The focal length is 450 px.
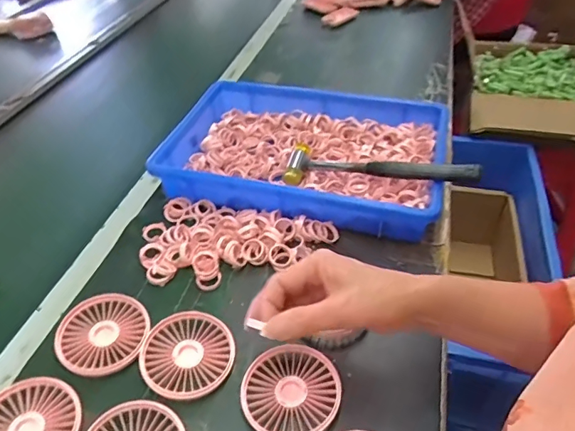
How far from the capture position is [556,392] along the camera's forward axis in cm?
27.0

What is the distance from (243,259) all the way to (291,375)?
15.3cm

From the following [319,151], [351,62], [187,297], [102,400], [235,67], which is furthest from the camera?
[351,62]

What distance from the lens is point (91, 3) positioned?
6.648 ft

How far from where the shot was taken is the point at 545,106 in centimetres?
103.9

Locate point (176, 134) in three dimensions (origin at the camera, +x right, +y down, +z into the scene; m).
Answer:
(-0.157, -0.116, 0.645)

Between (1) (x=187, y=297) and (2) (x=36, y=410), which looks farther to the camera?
(1) (x=187, y=297)

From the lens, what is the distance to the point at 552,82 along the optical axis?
3.599ft

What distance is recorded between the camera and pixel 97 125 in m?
1.354

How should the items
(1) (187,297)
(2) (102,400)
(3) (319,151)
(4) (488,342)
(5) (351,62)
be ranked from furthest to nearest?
1. (5) (351,62)
2. (3) (319,151)
3. (1) (187,297)
4. (2) (102,400)
5. (4) (488,342)

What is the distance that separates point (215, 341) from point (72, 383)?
0.445ft

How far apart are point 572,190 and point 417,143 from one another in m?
0.922

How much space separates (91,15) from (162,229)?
1934 millimetres

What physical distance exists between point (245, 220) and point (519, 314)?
0.313m

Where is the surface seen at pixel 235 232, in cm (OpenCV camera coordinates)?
(-6.2, 2.0, 54.3)

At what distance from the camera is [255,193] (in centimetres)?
55.5

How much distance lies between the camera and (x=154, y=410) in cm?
40.2

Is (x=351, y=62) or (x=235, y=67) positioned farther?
(x=351, y=62)

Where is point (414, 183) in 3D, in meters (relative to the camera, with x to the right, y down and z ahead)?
(0.159, -0.040, 0.566)

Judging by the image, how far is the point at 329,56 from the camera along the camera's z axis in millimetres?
1100

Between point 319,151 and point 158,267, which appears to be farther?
point 319,151

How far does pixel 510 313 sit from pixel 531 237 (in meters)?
0.738

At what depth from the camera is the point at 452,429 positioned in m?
0.760
